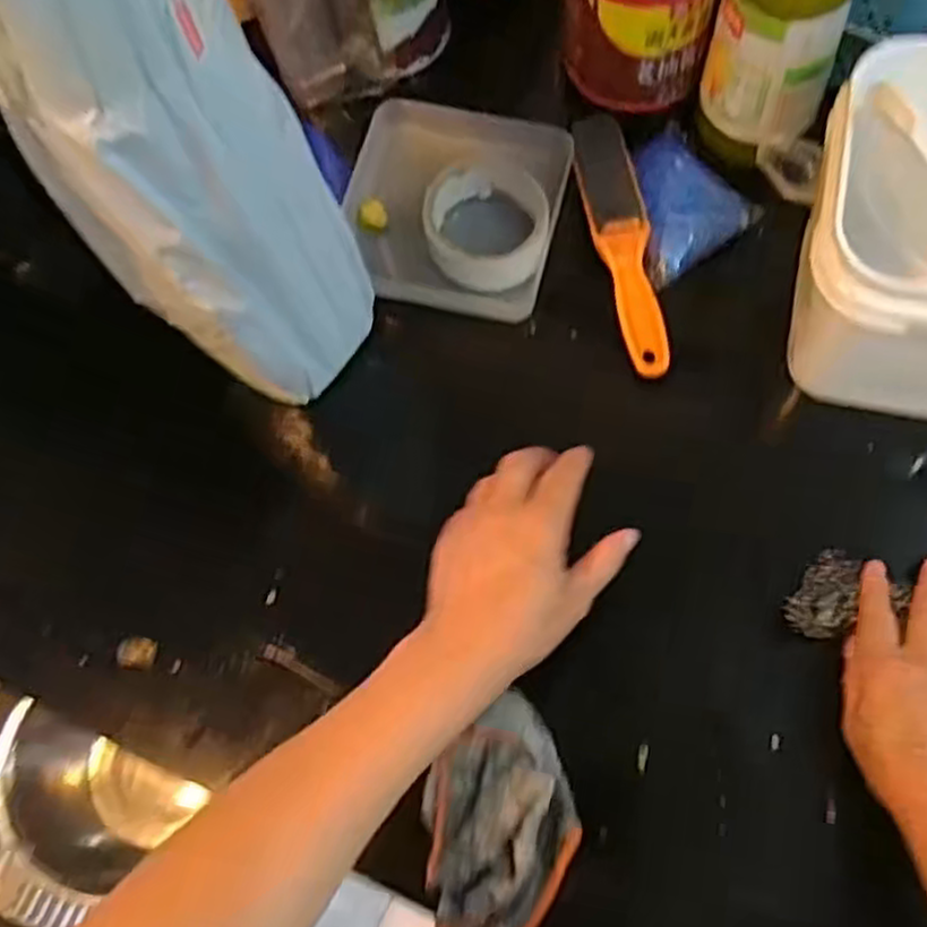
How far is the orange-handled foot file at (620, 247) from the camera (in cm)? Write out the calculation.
Edges: (590, 116), (660, 378)
Actual size ≈ 19.6 cm
Apparent size = √((660 − 590)² + (378 − 116)²) = 271 px
Focal length ≈ 830 px
Depth = focal length × actual size ÷ apparent size = 830 × 19.6 ÷ 271 = 60.0 cm
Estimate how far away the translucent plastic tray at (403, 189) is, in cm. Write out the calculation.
Edges: (347, 186), (555, 228)
Actual size ≈ 15.9 cm
Apparent size = √((555 − 347)² + (228 − 186)²) = 212 px
Depth = focal length × actual size ÷ apparent size = 830 × 15.9 ÷ 212 = 62.2 cm
